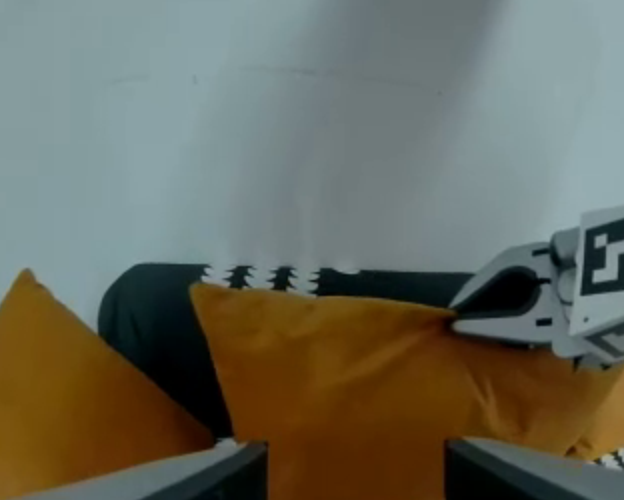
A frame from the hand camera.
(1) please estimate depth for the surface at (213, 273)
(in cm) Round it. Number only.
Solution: 47
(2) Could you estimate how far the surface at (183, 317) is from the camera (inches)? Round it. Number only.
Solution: 18
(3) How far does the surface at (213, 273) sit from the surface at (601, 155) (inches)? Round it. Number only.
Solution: 28
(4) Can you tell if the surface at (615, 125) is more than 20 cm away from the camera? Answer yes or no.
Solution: Yes
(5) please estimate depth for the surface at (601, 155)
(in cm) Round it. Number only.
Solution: 41
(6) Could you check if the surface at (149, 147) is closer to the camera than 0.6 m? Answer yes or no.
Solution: Yes
